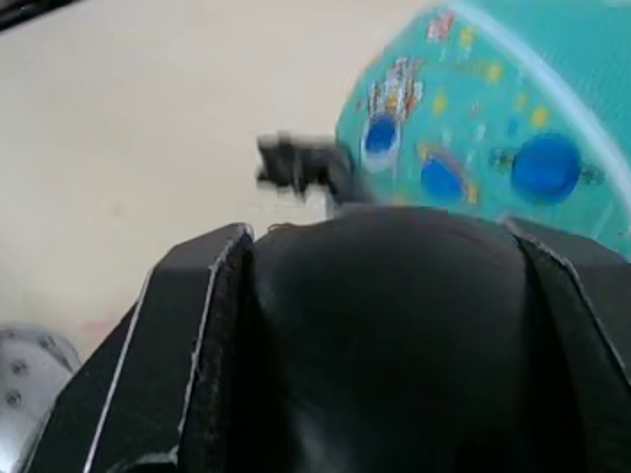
the black T-handle seen at (386, 384) distance to camera:
7.0 centimetres
true distance pixel (294, 384) to the black T-handle seen at (386, 384):
0.9 centimetres
depth of pixel (61, 345):
27.3 centimetres
camera-to-pixel (599, 283) distance:
7.3 centimetres
pixel (580, 397) observed depth:
7.0 centimetres
range pixel (438, 413) to pixel (377, 452):
0.7 centimetres
